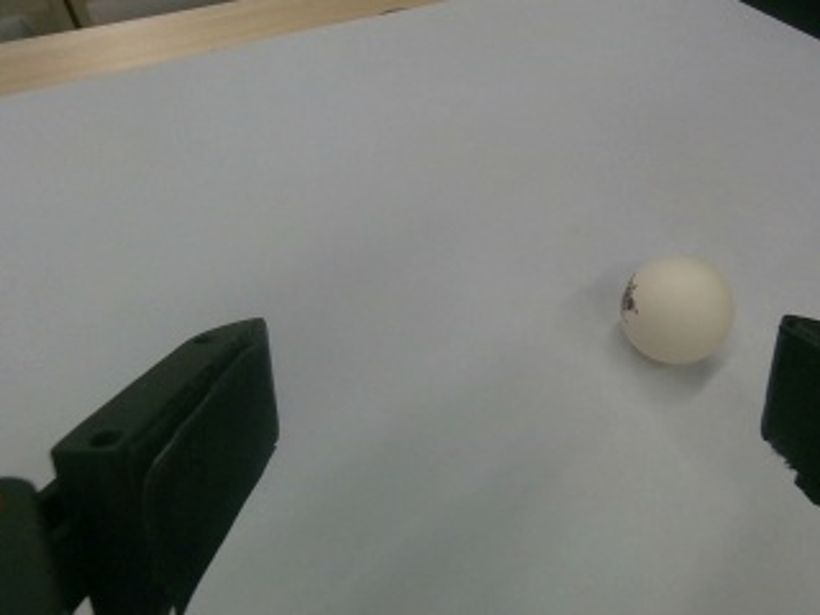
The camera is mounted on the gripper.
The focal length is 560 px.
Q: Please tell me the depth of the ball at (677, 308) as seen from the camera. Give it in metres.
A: 0.191 metres.
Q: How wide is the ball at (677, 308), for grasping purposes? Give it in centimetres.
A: 3.9 centimetres.
